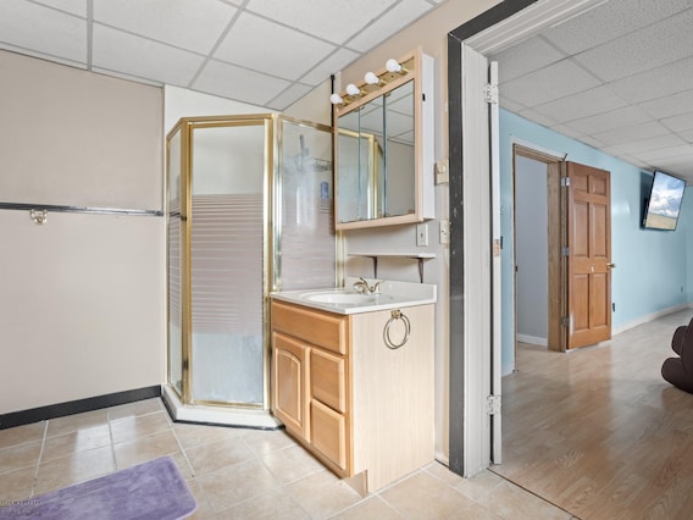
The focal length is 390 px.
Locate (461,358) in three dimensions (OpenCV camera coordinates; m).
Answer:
(0.56, 0.48, 1.86)

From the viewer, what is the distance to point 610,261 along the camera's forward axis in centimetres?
449

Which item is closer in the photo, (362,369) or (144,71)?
(362,369)

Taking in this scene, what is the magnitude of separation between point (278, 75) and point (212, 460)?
97.9 inches

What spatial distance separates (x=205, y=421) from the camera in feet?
8.13

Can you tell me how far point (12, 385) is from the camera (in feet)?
8.30

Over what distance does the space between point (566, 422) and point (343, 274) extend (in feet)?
5.66

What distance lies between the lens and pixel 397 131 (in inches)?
83.9

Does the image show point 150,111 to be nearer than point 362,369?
No

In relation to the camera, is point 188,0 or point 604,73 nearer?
point 188,0

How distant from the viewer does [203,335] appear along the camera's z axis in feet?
8.47

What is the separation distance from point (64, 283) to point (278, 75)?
2056 millimetres

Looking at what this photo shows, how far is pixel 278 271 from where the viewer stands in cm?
251

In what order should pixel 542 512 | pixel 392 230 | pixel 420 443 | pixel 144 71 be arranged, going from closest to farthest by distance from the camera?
1. pixel 542 512
2. pixel 420 443
3. pixel 392 230
4. pixel 144 71

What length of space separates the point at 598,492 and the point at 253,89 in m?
3.29

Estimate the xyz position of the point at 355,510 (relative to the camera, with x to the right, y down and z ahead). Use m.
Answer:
(0.04, 1.05, 1.62)

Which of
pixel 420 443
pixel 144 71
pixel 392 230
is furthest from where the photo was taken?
pixel 144 71

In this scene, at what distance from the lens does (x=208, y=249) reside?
255cm

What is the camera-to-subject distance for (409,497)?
5.58 ft

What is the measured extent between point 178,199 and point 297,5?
1454 mm

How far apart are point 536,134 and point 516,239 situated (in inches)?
51.8

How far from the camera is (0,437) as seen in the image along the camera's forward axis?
237cm

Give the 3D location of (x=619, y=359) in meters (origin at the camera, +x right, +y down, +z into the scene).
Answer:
(2.72, 0.99, 3.75)
